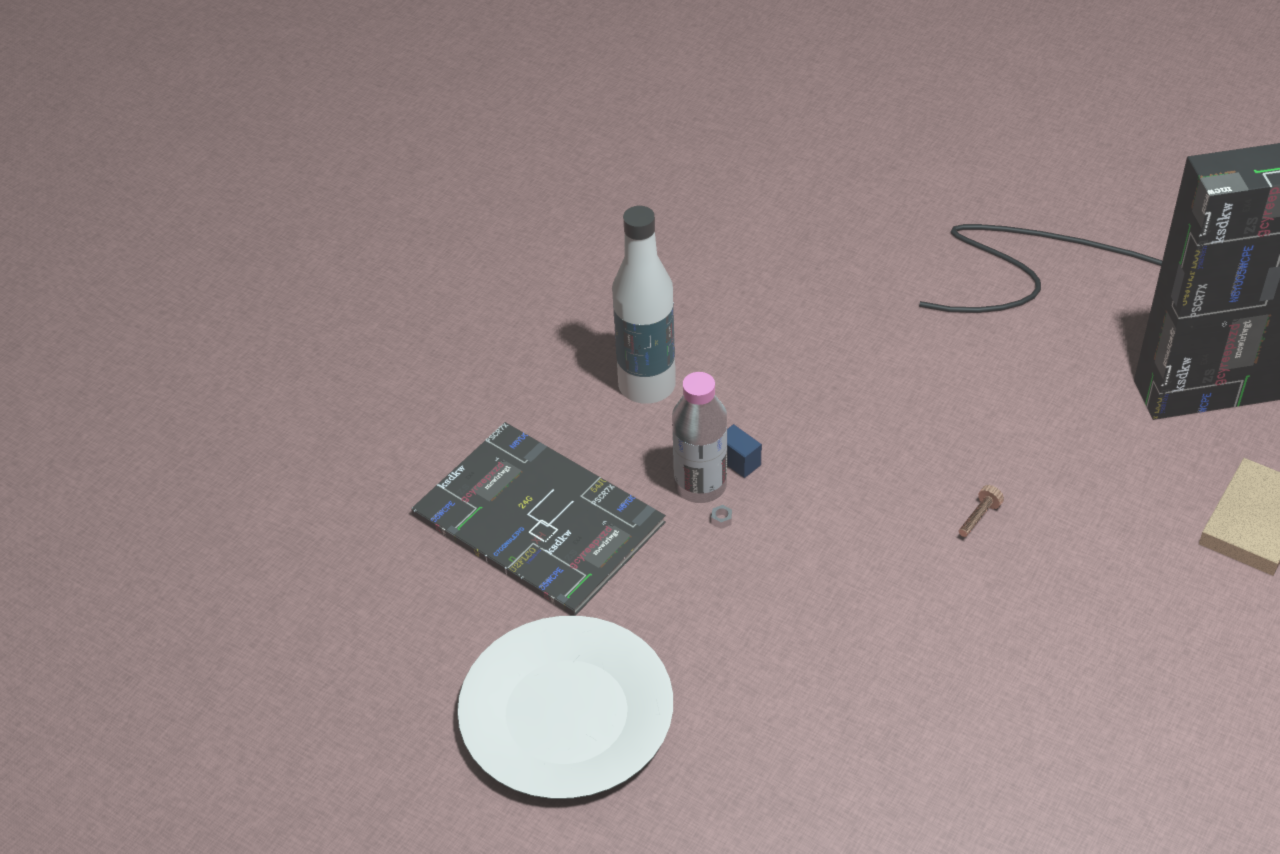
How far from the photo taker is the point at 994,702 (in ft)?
5.42

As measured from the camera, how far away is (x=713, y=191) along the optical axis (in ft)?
6.98

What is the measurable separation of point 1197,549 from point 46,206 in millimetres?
1334

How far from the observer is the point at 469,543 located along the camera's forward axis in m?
1.78

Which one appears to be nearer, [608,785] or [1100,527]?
[608,785]

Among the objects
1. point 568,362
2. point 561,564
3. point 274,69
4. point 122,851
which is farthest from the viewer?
point 274,69

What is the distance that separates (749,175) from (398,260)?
16.42 inches

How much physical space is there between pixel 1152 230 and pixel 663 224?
0.54 m

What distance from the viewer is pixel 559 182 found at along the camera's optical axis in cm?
214.6

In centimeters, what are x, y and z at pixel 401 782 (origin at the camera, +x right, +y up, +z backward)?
(-20.9, -31.1, -162.0)

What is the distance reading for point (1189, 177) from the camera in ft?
5.53

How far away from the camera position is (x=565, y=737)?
1640 millimetres

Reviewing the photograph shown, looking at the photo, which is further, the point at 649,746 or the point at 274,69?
the point at 274,69

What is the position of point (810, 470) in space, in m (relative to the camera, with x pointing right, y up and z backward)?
(0.170, -0.043, -1.842)

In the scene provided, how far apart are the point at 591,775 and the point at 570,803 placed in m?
0.03

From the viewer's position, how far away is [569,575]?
1.75m

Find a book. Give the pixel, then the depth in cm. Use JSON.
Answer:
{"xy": [539, 517], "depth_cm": 180.0}

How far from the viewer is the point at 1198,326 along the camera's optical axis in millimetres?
1775
